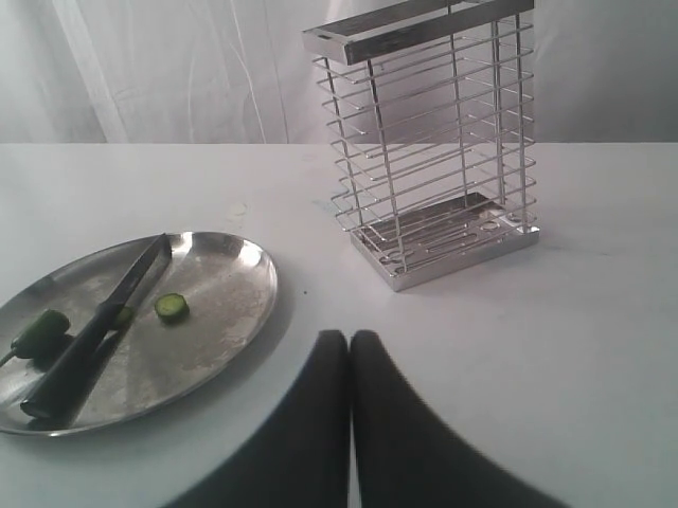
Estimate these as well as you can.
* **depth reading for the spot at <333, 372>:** 9.2cm
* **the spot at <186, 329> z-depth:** 46.8cm
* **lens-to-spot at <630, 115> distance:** 71.3cm
